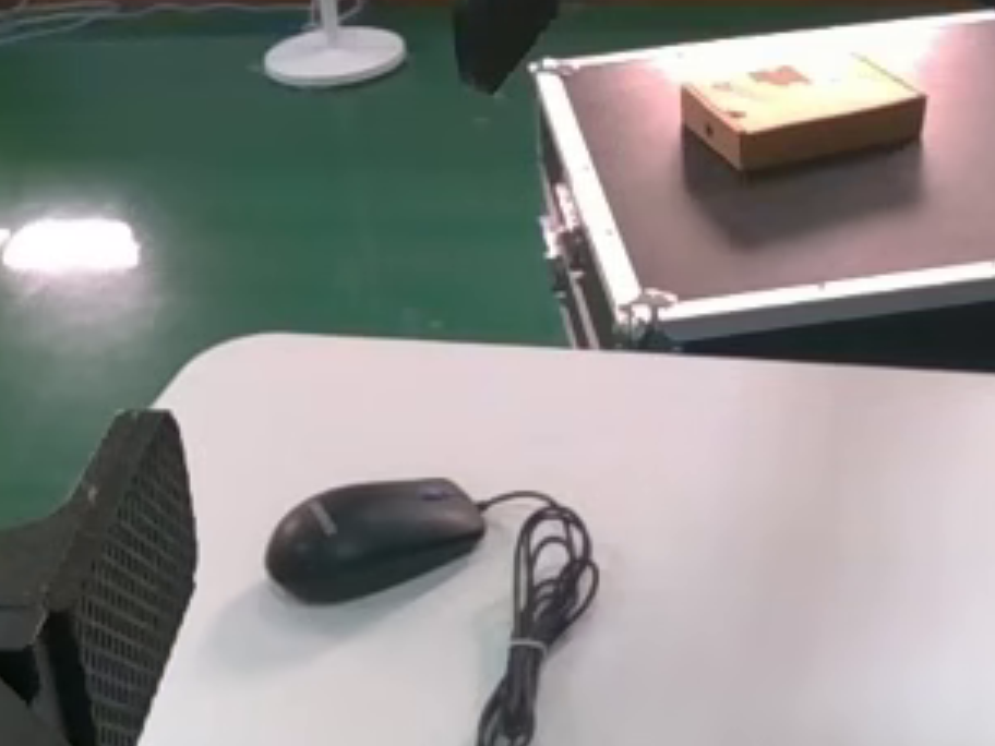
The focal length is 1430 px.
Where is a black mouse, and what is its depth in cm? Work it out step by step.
Pixel: (368, 538)
Endpoints: (270, 568), (472, 501)
Size in the image = sqrt((472 - 270)^2 + (568 - 501)^2) = 213 px
True size: about 10.4 cm
Depth = focal length * true size / size in the image = 1430 * 10.4 / 213 = 69.8 cm
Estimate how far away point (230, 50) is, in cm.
373.7
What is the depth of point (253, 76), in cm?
360.5
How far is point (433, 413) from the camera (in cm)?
80.0
